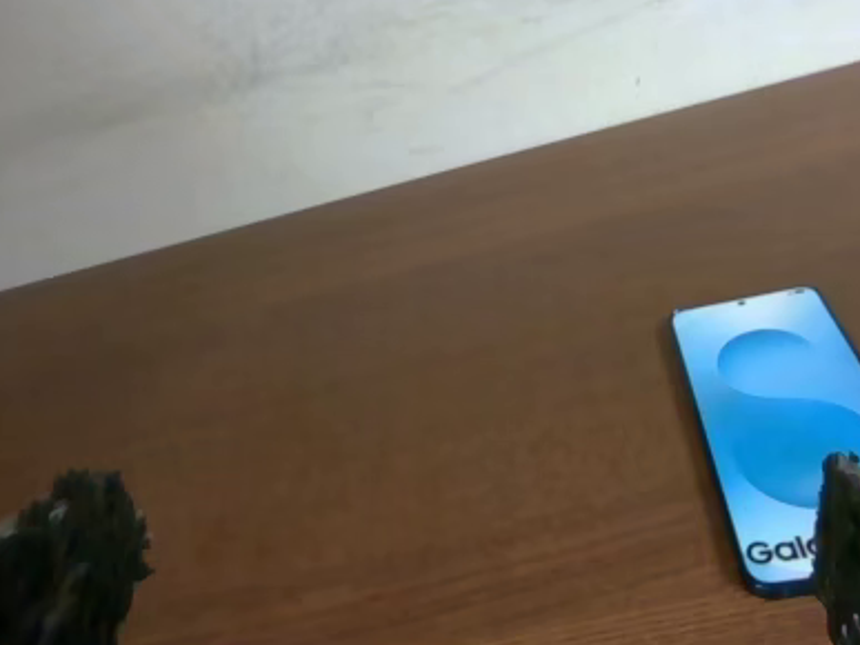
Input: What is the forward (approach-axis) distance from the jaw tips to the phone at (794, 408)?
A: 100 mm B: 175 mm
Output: B
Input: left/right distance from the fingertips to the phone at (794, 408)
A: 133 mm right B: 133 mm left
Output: A
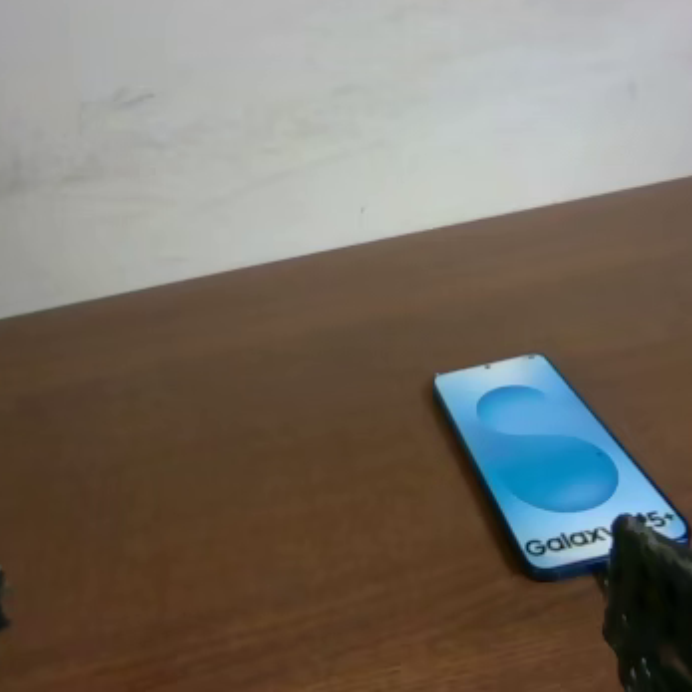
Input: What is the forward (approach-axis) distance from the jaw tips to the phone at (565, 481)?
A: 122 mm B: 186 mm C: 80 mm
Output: B
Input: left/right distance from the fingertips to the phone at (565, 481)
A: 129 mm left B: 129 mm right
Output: B
